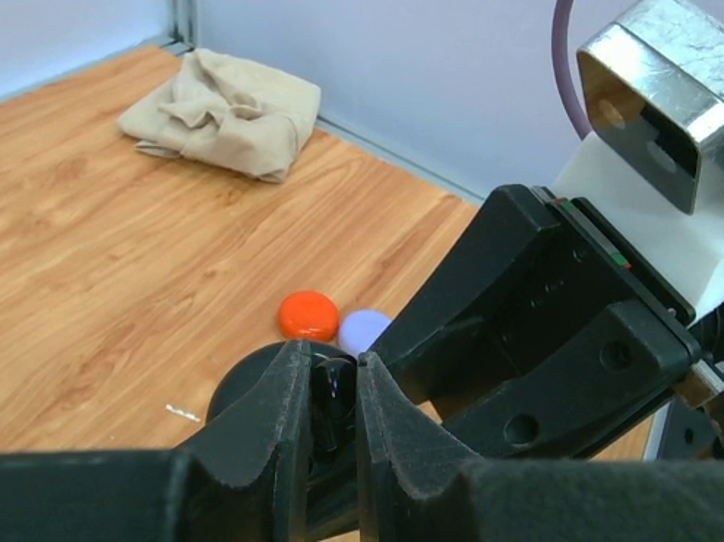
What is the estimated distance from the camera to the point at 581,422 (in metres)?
0.150

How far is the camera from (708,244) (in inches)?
5.95

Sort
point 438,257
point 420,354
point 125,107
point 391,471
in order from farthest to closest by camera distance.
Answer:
point 125,107 > point 438,257 > point 420,354 > point 391,471

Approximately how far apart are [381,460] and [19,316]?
43.1 cm

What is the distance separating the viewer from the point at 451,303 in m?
0.179

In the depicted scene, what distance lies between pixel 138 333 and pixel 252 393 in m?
0.357

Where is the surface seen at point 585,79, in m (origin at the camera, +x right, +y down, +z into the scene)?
(0.058, -0.049, 0.151)

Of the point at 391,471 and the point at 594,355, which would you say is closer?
the point at 391,471

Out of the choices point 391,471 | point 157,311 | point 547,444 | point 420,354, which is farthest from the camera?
point 157,311

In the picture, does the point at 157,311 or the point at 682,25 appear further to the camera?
the point at 157,311

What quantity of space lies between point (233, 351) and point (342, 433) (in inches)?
11.38

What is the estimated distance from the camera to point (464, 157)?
2.337ft

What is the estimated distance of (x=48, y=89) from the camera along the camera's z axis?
63.7 centimetres

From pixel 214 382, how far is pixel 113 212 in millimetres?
209

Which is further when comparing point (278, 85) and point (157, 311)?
point (278, 85)

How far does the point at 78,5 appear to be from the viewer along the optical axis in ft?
2.182

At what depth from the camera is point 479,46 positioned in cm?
62.9

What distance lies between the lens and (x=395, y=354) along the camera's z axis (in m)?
0.181

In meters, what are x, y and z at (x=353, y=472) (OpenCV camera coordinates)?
(-0.003, 0.059, 0.164)

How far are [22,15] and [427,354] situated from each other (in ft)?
2.153

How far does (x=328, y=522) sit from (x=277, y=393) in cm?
8.0

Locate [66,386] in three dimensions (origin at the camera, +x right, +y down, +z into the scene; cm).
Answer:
(-20.7, 8.1, 38.7)

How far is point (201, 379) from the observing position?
412 millimetres
